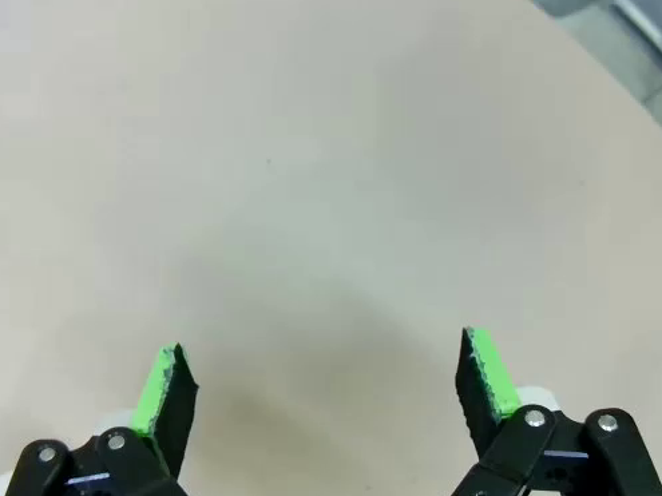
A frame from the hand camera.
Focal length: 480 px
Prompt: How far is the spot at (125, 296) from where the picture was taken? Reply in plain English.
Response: About 0.231 metres.

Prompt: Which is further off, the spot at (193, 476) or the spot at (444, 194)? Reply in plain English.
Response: That would be the spot at (444, 194).

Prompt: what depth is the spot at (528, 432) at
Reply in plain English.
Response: About 0.093 metres.

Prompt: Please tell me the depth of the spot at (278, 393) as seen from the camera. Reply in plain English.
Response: About 0.241 metres from the camera.

